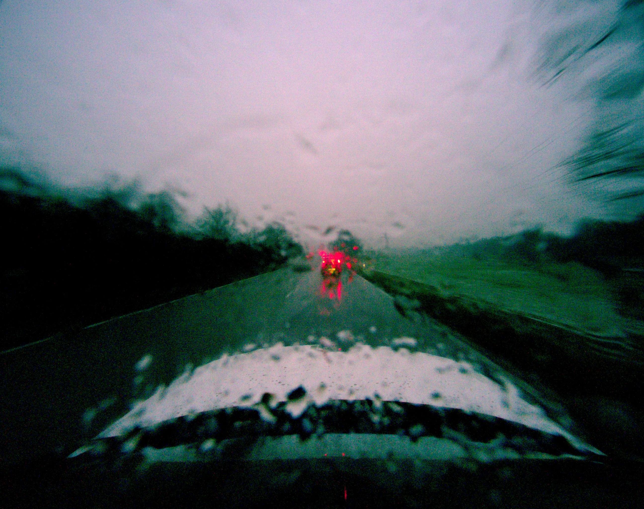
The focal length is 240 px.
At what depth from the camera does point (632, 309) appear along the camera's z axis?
485 cm

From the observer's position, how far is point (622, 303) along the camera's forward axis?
505 cm

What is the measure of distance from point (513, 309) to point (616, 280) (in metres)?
14.0

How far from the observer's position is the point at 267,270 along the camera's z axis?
78.8 ft

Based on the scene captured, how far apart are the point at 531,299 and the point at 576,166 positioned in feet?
65.1

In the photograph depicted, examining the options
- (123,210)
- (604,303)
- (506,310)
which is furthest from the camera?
(506,310)

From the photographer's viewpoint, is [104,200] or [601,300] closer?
[601,300]

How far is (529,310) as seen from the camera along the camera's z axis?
17372 mm

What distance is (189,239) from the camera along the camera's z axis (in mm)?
19866

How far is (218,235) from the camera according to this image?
92.2 ft

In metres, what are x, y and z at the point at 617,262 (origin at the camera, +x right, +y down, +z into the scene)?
(6.42, 0.20, 5.32)

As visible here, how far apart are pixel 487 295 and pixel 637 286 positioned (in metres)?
21.2

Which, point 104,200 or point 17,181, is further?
point 104,200

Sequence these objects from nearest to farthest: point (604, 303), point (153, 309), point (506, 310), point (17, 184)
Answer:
point (604, 303) < point (153, 309) < point (17, 184) < point (506, 310)

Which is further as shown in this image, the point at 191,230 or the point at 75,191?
the point at 191,230

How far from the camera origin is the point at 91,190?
1228 centimetres

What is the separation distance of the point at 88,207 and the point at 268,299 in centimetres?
1144

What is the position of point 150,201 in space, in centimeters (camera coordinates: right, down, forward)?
(-1154, -332, 1580)

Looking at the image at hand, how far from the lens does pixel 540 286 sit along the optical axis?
29.3 meters

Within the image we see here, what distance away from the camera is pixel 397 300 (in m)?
8.08

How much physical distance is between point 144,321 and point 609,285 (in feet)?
34.7

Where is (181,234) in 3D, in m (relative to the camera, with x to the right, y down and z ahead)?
(-10.57, -1.29, 17.54)

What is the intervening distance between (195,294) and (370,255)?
14.4 meters
